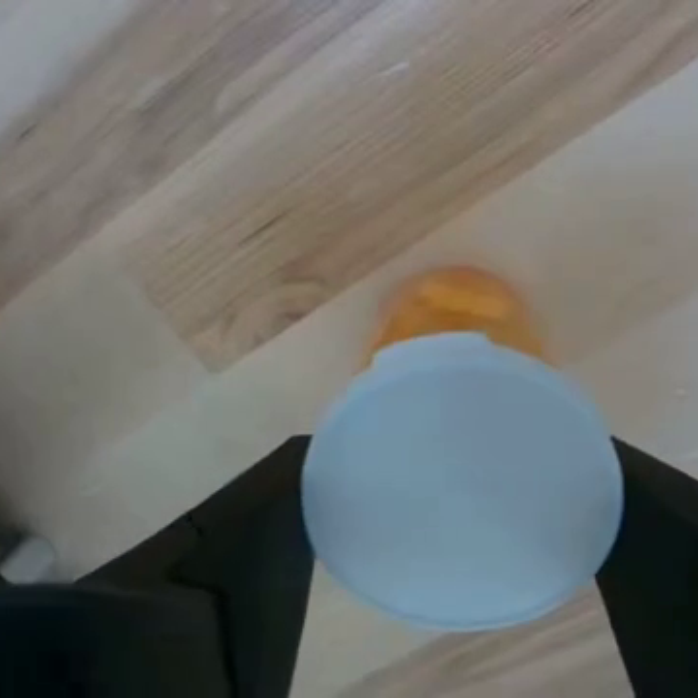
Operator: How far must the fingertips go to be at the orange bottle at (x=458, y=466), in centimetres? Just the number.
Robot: 2.8
